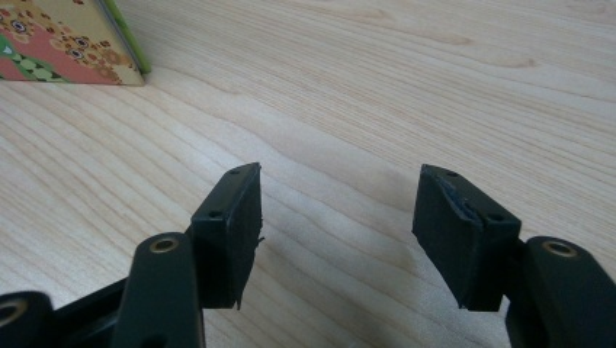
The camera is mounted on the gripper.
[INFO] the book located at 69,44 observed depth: 13.9 cm.
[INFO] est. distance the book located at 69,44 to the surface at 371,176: 14.4 cm.
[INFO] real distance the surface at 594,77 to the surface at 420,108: 9.2 cm.
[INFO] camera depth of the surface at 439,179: 8.5 cm.
